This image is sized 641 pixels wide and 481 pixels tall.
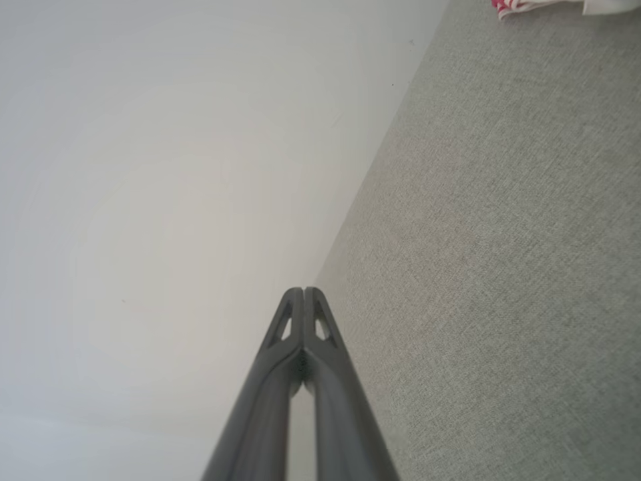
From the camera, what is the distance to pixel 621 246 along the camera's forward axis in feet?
0.43

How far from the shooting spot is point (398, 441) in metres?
0.22

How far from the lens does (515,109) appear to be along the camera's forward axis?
0.20m

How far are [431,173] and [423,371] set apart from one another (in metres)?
0.14

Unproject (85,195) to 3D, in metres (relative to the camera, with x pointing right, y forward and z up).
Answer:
(-0.386, 0.520, 0.074)

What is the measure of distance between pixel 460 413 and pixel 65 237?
64.1 cm

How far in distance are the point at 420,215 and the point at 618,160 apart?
12.7 cm

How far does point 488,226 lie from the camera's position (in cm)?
19.3

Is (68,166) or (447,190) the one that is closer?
(447,190)

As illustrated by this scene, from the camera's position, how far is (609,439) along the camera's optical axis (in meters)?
0.12

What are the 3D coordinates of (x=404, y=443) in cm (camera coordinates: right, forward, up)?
(5.3, 21.2, -12.8)

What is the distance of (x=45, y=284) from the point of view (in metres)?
0.58

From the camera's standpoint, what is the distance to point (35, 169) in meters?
0.48

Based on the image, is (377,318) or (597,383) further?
(377,318)

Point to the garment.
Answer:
[519,5]

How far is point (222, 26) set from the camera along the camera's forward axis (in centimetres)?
45.5

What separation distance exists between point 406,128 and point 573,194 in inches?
7.46

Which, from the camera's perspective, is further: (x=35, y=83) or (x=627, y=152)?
(x=35, y=83)
